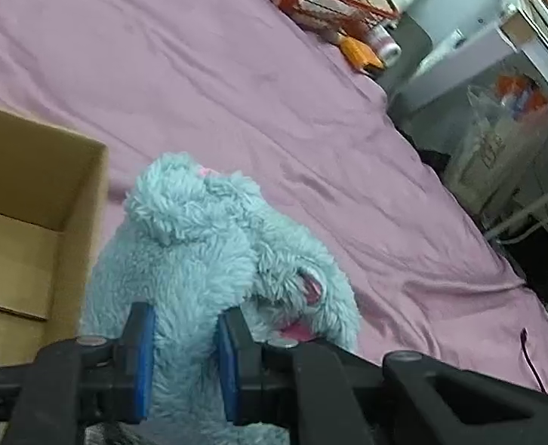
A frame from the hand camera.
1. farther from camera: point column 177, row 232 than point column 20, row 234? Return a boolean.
false
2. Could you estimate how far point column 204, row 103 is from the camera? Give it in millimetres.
523
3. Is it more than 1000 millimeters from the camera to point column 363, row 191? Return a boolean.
false
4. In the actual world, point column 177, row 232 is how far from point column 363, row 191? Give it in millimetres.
471
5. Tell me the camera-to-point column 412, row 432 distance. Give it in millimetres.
82
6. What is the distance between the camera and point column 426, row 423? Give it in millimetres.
77
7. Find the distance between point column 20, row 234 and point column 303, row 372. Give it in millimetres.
307
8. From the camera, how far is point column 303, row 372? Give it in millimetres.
93
